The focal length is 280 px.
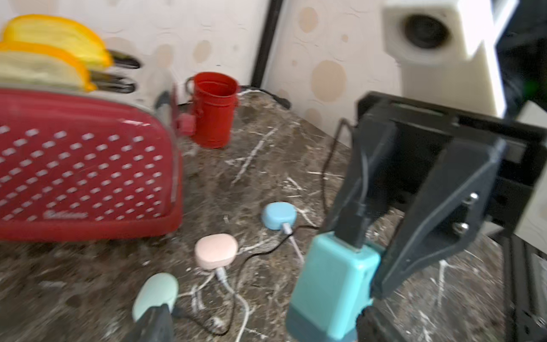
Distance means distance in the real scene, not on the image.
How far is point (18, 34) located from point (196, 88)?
265mm

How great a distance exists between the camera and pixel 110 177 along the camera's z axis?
12.72 inches

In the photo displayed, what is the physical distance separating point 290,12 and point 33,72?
25.66 inches

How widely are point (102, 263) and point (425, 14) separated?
41.7 cm

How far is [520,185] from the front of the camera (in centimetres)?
14.9

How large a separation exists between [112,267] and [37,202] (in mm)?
116

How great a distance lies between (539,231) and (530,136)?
69.2 centimetres

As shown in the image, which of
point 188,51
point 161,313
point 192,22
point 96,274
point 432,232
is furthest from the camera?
point 188,51

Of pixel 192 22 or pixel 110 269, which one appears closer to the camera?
pixel 110 269

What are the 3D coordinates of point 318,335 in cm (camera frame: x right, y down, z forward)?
(1.9, 6.6, 12.6)

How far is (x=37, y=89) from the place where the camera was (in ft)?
0.883

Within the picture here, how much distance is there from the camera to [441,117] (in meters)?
0.164

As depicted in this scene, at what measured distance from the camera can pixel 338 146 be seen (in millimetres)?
740

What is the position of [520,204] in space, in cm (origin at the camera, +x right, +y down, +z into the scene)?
(12.7, 1.6, 15.3)

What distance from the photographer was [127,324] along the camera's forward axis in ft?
1.079

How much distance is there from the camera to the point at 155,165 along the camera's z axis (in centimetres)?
33.4

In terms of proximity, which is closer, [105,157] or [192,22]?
[105,157]

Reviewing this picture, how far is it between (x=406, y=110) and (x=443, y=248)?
0.248 ft

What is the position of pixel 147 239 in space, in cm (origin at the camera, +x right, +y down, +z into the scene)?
(-18.3, 9.3, 40.8)

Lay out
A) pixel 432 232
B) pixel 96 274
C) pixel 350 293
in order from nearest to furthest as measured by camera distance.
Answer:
pixel 350 293
pixel 432 232
pixel 96 274

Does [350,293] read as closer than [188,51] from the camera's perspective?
Yes

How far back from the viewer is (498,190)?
0.155 m

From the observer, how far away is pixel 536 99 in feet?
0.694
